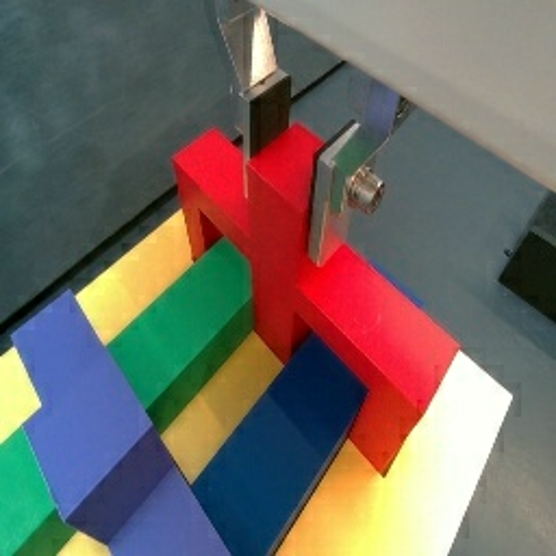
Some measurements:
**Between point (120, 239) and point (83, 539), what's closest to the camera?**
Point (83, 539)

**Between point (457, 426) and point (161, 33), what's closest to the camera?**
Point (457, 426)

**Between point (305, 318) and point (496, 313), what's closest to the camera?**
Point (305, 318)

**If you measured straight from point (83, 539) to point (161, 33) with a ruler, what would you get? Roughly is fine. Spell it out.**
Three hundred twenty-five millimetres

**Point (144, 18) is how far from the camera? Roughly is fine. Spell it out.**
Three hundred twenty-three millimetres

